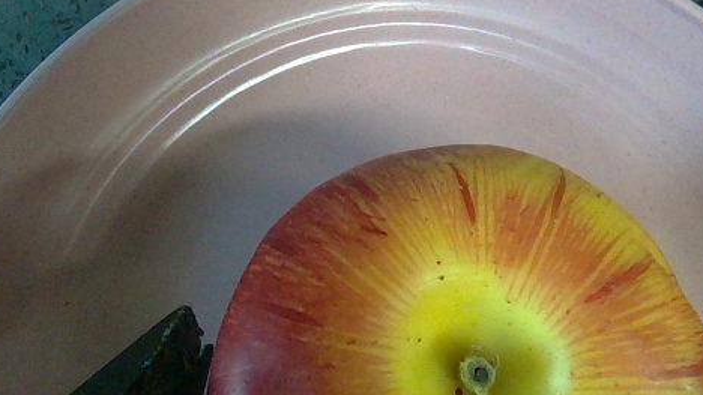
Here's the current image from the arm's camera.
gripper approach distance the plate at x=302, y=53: 6 cm
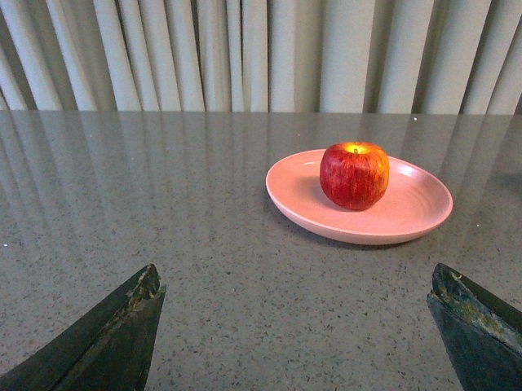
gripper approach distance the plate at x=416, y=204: 23 cm
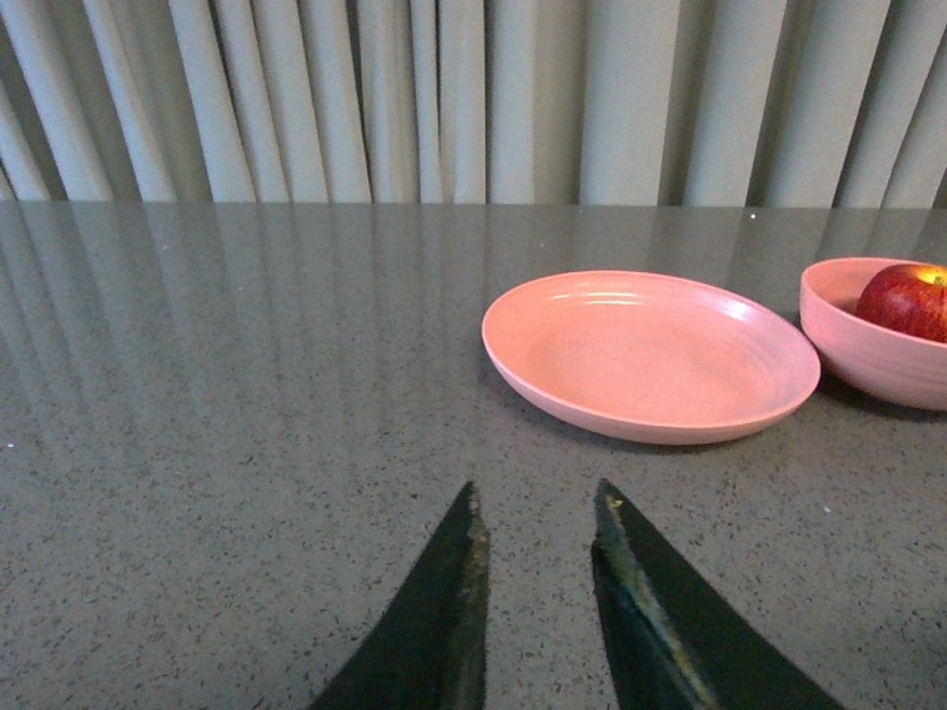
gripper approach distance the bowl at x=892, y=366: 18 cm
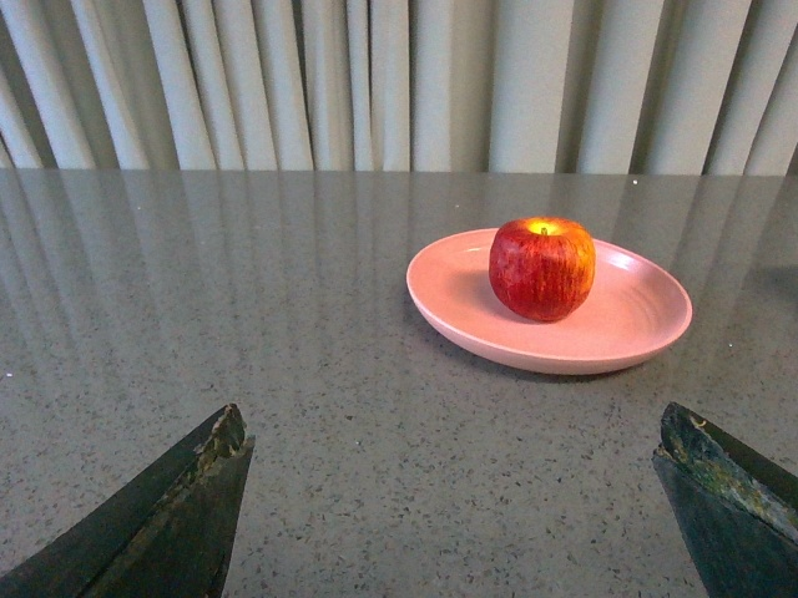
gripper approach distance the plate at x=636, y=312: 23 cm
